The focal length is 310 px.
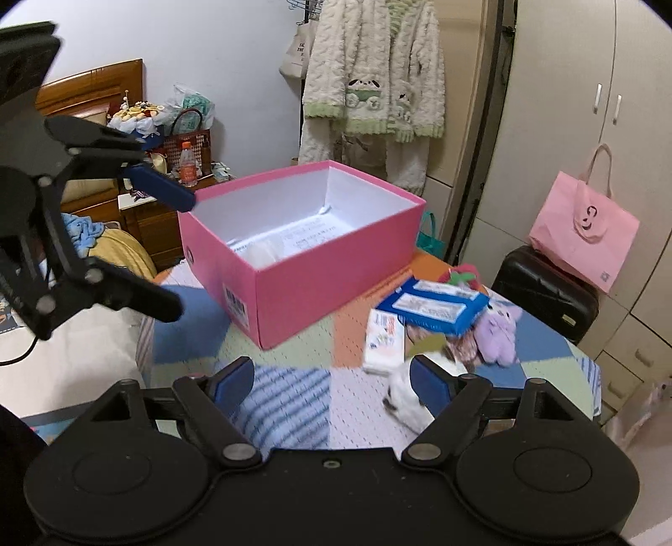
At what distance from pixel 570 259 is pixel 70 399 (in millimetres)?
1297

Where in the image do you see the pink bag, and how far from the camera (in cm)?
(584, 235), 67.5 cm

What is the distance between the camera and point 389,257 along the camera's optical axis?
0.425 m

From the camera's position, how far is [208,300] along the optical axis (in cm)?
37.9

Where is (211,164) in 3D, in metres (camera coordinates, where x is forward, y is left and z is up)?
(1.111, 0.474, 0.508)

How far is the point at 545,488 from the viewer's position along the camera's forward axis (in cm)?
3.6

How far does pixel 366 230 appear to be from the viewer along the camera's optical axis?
1.130 ft

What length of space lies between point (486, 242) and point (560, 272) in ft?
1.118

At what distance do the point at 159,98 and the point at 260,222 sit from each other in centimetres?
107.8

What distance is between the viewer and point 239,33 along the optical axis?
1001mm

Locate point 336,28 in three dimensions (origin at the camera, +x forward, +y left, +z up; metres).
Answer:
(0.699, -0.018, 0.798)

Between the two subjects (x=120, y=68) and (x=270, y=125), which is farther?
(x=270, y=125)

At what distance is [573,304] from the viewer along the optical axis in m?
0.692

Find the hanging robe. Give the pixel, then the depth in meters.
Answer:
(374,84), 0.843 meters

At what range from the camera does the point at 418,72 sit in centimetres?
90.6

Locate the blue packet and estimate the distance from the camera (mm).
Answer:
(433,307), 351 mm

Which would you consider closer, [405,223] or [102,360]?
[405,223]

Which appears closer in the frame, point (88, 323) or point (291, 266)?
point (291, 266)

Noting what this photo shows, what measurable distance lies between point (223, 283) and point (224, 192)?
0.157 m

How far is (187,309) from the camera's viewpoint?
1.191 ft

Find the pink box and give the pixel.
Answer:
[336,286]
